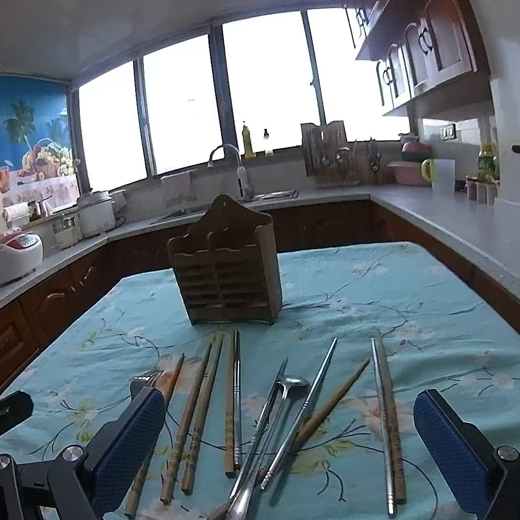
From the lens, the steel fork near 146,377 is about 341 millimetres away.
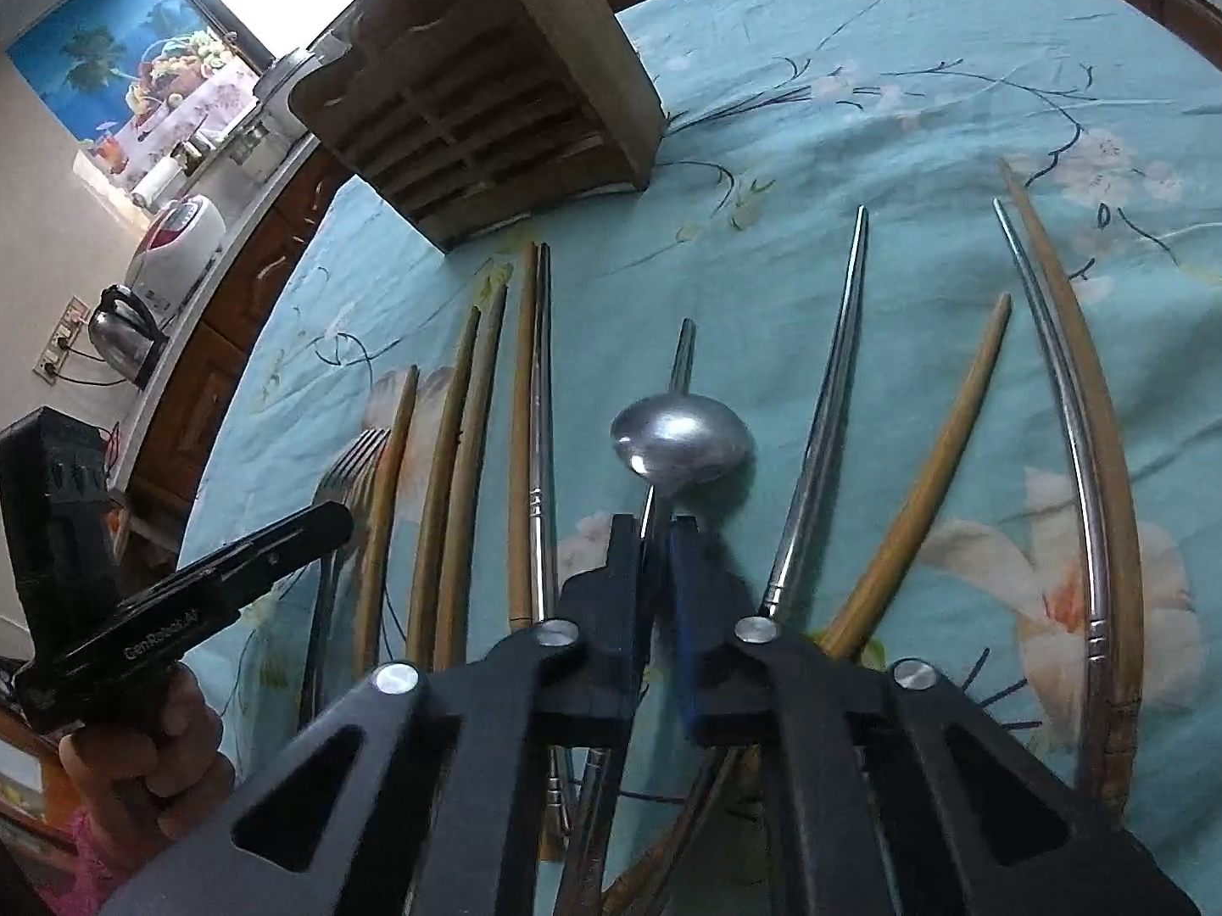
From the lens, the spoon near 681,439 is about 126 millimetres away.
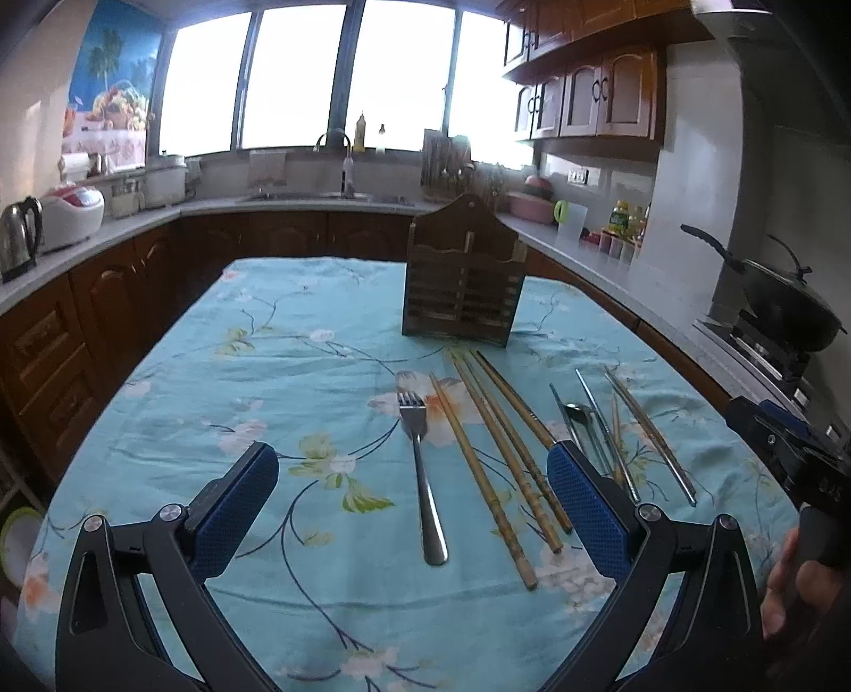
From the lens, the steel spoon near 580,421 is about 300 millimetres away.
